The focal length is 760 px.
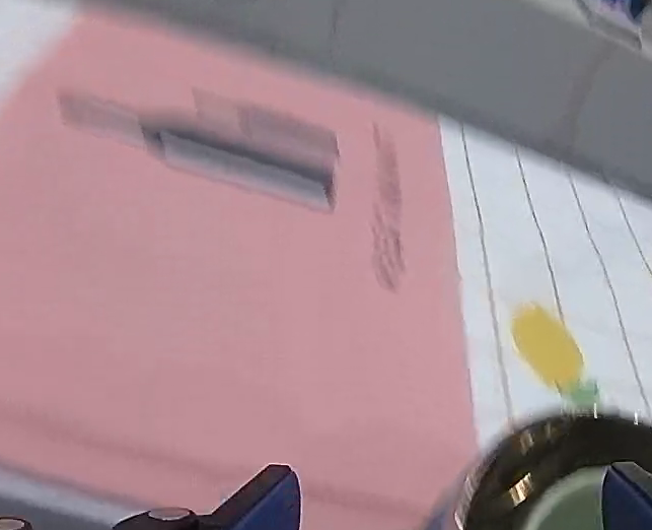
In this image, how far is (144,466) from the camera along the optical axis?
273 millimetres

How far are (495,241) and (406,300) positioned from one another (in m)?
0.104

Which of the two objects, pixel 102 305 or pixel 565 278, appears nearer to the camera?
pixel 102 305

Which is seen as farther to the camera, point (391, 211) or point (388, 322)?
point (391, 211)

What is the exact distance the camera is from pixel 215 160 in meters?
0.434

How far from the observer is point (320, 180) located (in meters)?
0.456

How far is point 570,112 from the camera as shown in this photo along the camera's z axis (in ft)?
5.019

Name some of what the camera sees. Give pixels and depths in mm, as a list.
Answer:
- pink mat (144, 272): 349 mm

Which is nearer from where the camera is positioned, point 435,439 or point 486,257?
point 435,439

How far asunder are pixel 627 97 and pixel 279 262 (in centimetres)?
134.1

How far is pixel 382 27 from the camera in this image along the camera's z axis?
1.448m

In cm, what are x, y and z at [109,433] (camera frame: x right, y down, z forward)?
(-8.5, 6.3, 27.9)

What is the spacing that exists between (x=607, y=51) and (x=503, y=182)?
1074 mm

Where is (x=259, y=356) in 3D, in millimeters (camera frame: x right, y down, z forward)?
(-30, 40, 335)

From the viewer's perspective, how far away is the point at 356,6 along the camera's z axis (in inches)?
56.05

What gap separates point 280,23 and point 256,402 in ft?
4.142

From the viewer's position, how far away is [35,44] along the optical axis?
18.28 inches

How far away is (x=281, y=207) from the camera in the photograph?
16.58 inches
